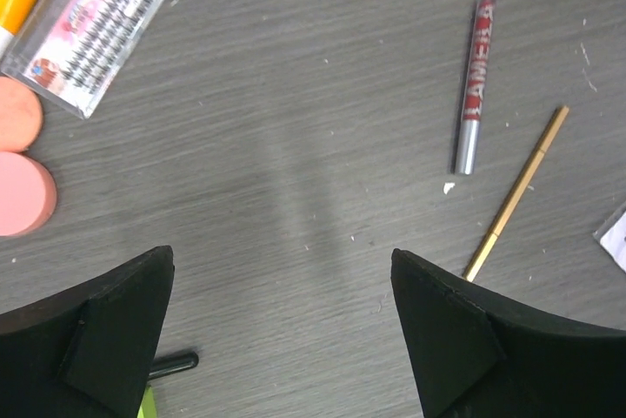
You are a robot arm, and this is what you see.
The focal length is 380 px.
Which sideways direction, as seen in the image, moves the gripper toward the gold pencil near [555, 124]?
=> Right.
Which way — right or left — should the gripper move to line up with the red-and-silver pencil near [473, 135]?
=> Right.
